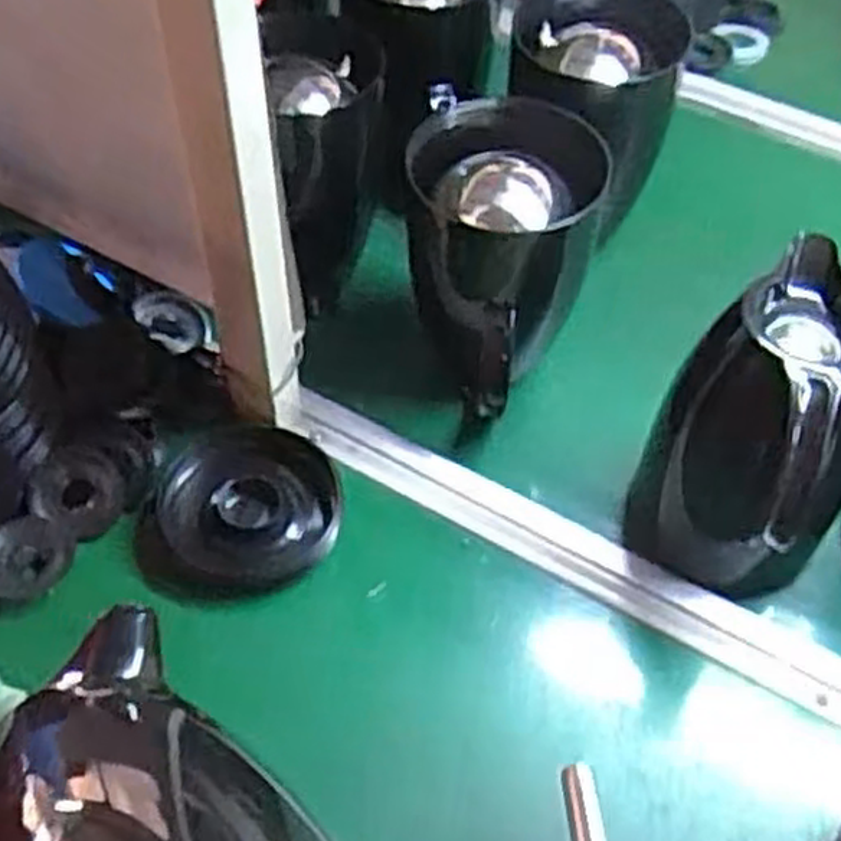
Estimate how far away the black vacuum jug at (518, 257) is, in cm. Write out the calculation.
Endpoints: (526, 98), (472, 427)
Real size: about 23.0 cm
Apparent size = sqrt((526 - 472)^2 + (427 - 98)^2) = 333 px
Focal length: about 1010 px
Distance = focal length * real size / apparent size = 1010 * 23.0 / 333 = 69.8 cm
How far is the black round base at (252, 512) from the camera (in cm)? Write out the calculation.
Endpoints: (139, 509), (343, 509)
Real size: about 13.7 cm
Apparent size = 343 - 139 = 204 px
Distance = focal length * real size / apparent size = 1010 * 13.7 / 204 = 67.8 cm
